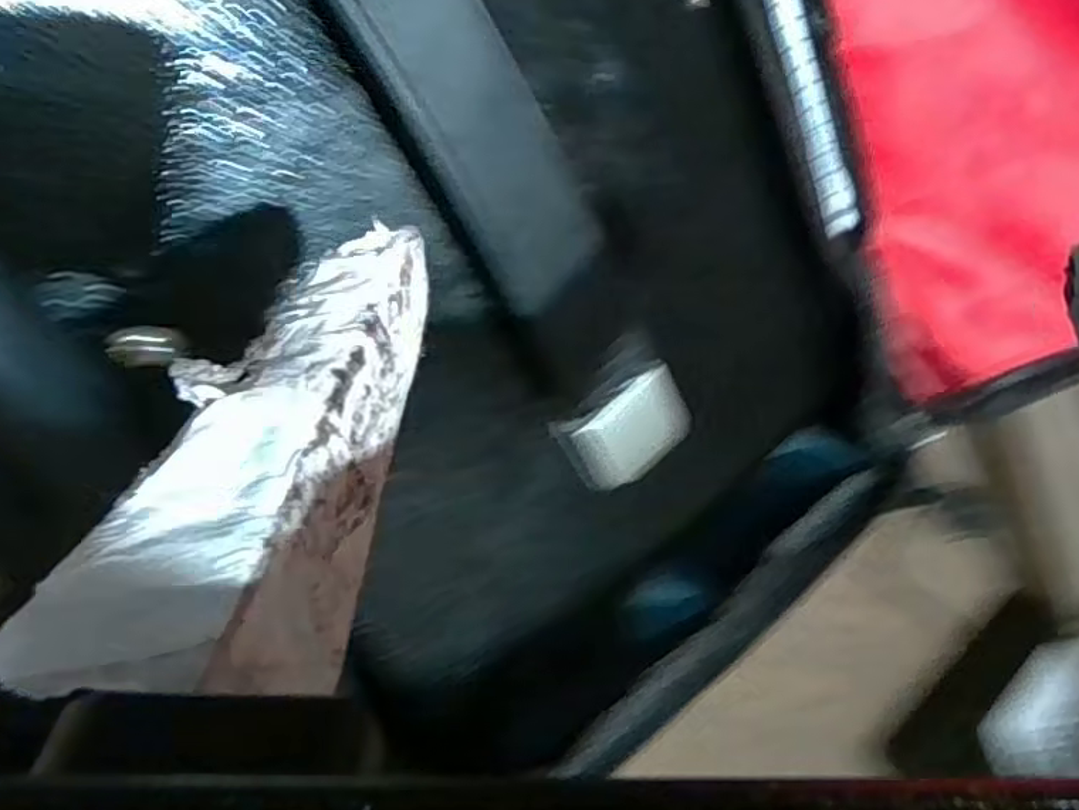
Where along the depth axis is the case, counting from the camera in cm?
About 23.5 cm from the camera.

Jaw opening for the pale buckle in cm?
The pale buckle: about 3.4 cm.

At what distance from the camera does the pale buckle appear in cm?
Around 24.6 cm.

